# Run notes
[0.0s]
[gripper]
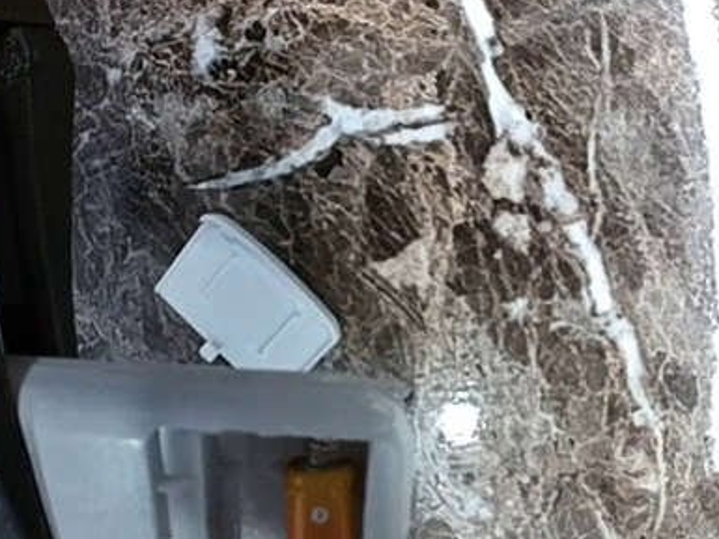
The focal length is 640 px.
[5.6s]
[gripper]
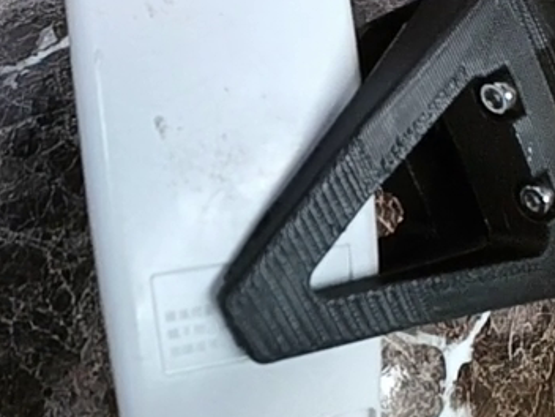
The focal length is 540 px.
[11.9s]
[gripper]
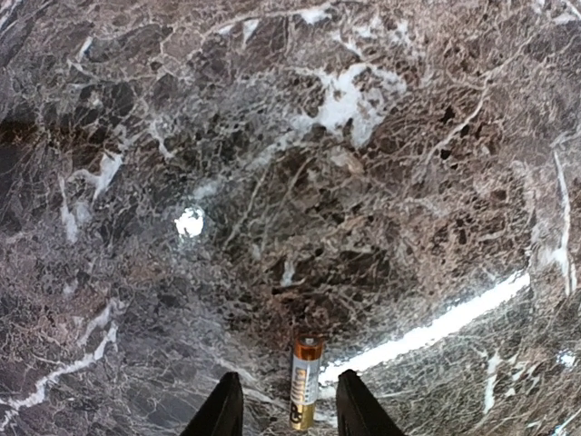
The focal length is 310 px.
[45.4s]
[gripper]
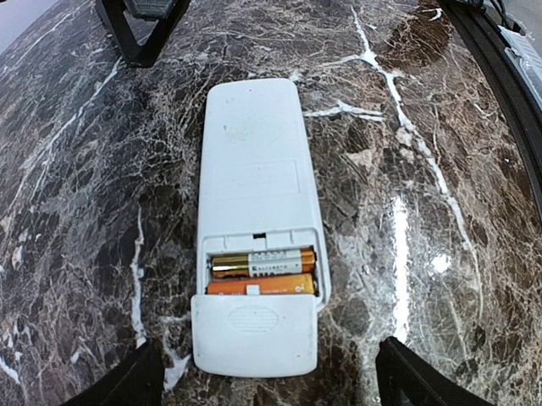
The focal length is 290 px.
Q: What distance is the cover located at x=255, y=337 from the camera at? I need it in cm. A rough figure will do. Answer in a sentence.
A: The distance between the camera and the cover located at x=255, y=337 comes out to 10 cm.
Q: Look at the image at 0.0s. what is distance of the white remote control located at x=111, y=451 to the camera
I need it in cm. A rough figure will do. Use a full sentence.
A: Along the camera's viewing axis, the white remote control located at x=111, y=451 is 7 cm out.
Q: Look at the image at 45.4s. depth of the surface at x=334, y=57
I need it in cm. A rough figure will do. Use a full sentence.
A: By my estimate, the surface at x=334, y=57 is 20 cm from the camera.
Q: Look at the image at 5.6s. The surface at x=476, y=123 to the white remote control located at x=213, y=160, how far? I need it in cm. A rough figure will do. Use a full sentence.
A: The surface at x=476, y=123 and the white remote control located at x=213, y=160 are 5 cm apart.
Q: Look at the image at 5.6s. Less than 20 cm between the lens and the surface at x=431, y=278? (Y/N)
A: Y
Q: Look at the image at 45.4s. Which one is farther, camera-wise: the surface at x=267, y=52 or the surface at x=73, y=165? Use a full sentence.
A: Of the surface at x=267, y=52 and the surface at x=73, y=165, the one with the larger depth is the surface at x=267, y=52.
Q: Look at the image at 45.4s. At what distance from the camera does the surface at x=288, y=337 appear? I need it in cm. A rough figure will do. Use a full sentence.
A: Relative to the camera, the surface at x=288, y=337 sits at a depth of 10 cm.
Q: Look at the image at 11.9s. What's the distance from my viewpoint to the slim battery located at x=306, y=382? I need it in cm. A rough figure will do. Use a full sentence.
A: Relative to the camera, the slim battery located at x=306, y=382 sits at a depth of 10 cm.
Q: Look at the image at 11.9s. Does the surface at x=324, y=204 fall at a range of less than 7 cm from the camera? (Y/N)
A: N
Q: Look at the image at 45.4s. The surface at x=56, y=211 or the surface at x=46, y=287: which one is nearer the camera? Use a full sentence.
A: Of the surface at x=56, y=211 and the surface at x=46, y=287, the shallower in depth is the surface at x=46, y=287.
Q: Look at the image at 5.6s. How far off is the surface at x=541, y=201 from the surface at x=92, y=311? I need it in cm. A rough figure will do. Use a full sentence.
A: In the real scene, the surface at x=92, y=311 and the surface at x=541, y=201 are separated by 15 cm, point to point.
